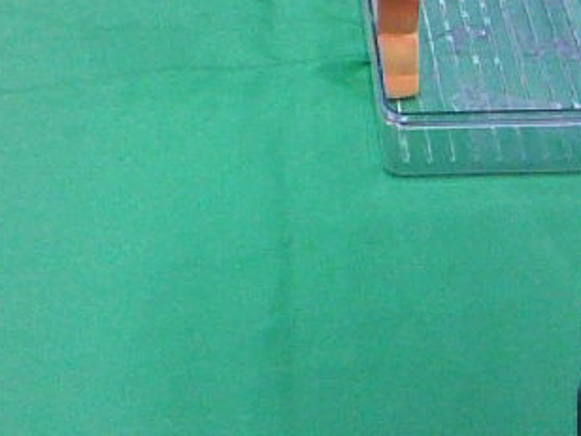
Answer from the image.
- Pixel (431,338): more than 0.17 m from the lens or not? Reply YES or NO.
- YES.
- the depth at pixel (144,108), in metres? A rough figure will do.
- About 0.47 m.
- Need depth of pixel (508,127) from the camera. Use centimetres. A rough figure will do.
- I'd say 42 cm.
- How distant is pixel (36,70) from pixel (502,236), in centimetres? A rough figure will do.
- Roughly 25 cm in a straight line.
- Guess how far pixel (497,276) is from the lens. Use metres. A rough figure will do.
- Looks like 0.42 m.
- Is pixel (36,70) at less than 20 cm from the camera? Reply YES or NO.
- NO.
